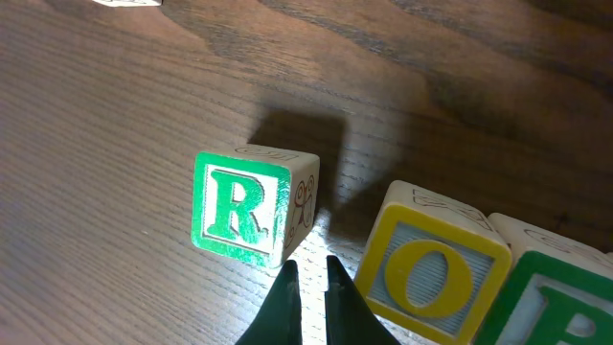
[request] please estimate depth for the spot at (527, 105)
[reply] 3 in or so.
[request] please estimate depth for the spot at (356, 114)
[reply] 4 in or so.
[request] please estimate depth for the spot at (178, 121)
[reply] 5 in or so.
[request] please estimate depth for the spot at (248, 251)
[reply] 3 in or so.
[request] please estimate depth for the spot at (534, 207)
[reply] 4 in or so.
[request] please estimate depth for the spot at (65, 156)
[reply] 6 in or so.
